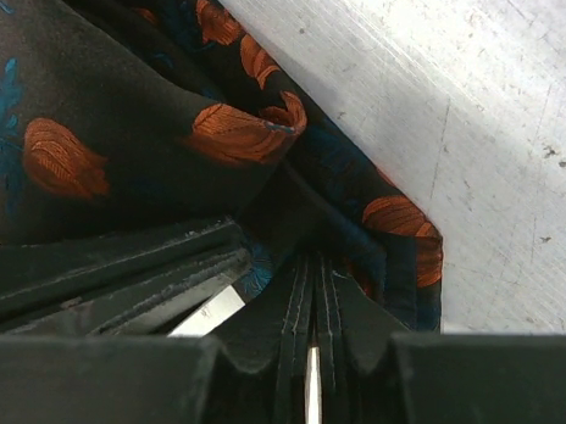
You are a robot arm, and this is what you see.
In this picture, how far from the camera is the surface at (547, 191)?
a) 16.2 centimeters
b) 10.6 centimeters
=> b
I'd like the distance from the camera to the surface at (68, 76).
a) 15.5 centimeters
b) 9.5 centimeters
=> b
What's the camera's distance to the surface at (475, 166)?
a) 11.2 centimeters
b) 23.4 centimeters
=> a
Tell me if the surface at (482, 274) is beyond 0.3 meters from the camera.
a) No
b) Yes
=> a
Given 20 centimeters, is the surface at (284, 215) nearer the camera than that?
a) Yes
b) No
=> a
